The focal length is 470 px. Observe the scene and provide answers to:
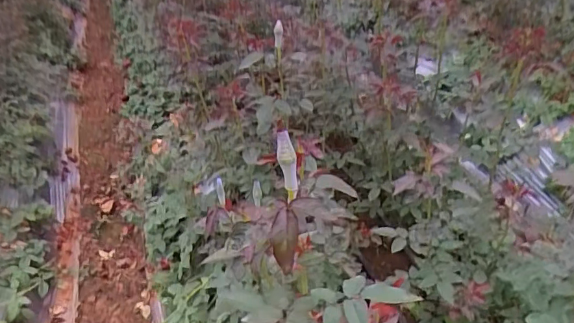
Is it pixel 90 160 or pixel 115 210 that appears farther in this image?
pixel 90 160

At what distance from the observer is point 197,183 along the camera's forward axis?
1726 mm

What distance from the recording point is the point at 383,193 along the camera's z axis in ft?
4.152

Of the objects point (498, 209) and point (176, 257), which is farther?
point (176, 257)

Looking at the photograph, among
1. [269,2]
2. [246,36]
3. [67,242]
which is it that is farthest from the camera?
[269,2]

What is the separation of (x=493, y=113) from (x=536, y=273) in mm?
360

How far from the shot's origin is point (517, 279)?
0.969 meters

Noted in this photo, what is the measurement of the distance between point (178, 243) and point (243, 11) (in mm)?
796

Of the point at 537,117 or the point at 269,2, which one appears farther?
the point at 269,2

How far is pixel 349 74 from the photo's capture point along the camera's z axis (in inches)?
56.32

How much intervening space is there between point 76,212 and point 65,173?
279 mm

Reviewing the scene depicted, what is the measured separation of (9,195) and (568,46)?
2.420 metres

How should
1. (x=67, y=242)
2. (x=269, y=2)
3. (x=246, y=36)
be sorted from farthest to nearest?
(x=269, y=2)
(x=67, y=242)
(x=246, y=36)

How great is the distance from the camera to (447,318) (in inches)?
44.81

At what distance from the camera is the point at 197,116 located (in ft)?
4.612

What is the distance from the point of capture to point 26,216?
74.91 inches

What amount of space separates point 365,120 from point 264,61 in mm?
286

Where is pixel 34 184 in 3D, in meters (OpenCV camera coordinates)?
(-1.173, 0.107, 2.179)

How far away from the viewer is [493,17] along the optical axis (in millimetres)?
2258

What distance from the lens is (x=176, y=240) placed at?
157.8 centimetres

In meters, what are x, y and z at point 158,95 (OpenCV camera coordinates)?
(-0.695, -0.359, 2.525)

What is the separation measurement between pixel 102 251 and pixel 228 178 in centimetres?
111.5

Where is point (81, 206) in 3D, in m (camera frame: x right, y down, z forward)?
(-1.035, 0.227, 2.359)
